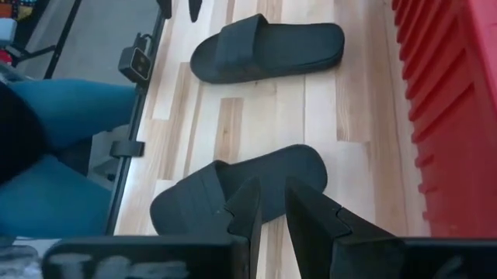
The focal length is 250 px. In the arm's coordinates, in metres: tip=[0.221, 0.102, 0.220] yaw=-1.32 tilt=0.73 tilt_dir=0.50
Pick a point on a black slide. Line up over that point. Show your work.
Black slide: pixel (258, 49)
Going straight down, the gripper lands at: (297, 216)
Offset right in the picture ≈ -0.042 m
Offset up in the picture ≈ 0.241 m
Picture right, in the arm's axes = (cos(yaw), sin(yaw)) = (cos(-1.32), sin(-1.32)) = (0.248, -0.969)
Picture up, in the arm's axes = (-sin(yaw), cos(yaw)) = (0.969, 0.248)
Move = offset right * picture right + offset up * picture up = -0.042 * (0.248, -0.969) + 0.241 * (0.969, 0.248) = (0.223, 0.100) m
Target = tip + move = (0.221, 0.102) + (0.223, 0.100) = (0.444, 0.202) m
Distance to move = sqrt(0.223^2 + 0.100^2) = 0.244 m
Already lined up (within 0.02 m)? 0.244 >= 0.02, so no
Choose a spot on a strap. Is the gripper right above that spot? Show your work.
Strap: pixel (234, 60)
Going straight down, the gripper lands at: (297, 216)
Offset right in the picture ≈ -0.077 m
Offset up in the picture ≈ 0.216 m
Picture right, in the arm's axes = (cos(yaw), sin(yaw)) = (cos(-1.32), sin(-1.32)) = (0.248, -0.969)
Picture up, in the arm's axes = (-sin(yaw), cos(yaw)) = (0.969, 0.248)
Move = offset right * picture right + offset up * picture up = -0.077 * (0.248, -0.969) + 0.216 * (0.969, 0.248) = (0.190, 0.128) m
Target = tip + move = (0.221, 0.102) + (0.190, 0.128) = (0.411, 0.230) m
Distance to move = sqrt(0.190^2 + 0.128^2) = 0.229 m
Lined up (within 0.02 m)? 0.229 >= 0.02, so no
